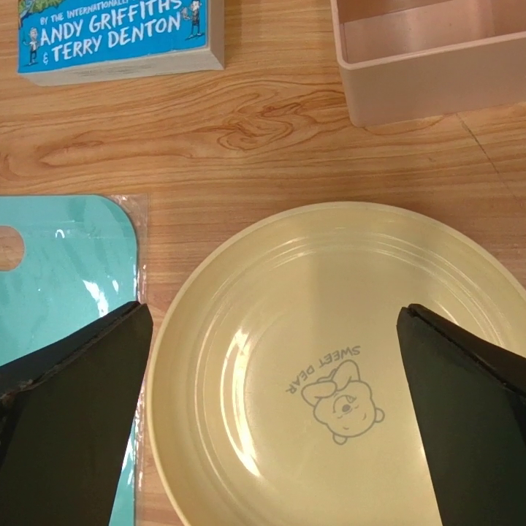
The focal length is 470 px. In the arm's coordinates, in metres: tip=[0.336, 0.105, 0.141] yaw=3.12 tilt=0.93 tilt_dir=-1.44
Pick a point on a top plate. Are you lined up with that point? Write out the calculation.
Top plate: at (338, 274)
Going straight down, the gripper lands at: (316, 298)
Gap right in the image ≈ 0.013 m
Gap up in the image ≈ 0.014 m
Image right, in the arm's axes = (cos(yaw), sin(yaw)) = (cos(3.12), sin(3.12)) = (-1.000, 0.022)
Image up, in the arm's axes = (-sin(yaw), cos(yaw)) = (-0.022, -1.000)
Move = gap right × image right + gap up × image up = 0.013 × (-1.000, 0.022) + 0.014 × (-0.022, -1.000) = (-0.013, -0.014) m
Goal = tip + move = (0.336, 0.105) + (-0.013, -0.014) = (0.323, 0.091) m
Length of the move = √((-0.013)² + (-0.014)²) = 0.019 m
Lined up (within 0.02 m)? 0.019 < 0.02, so yes
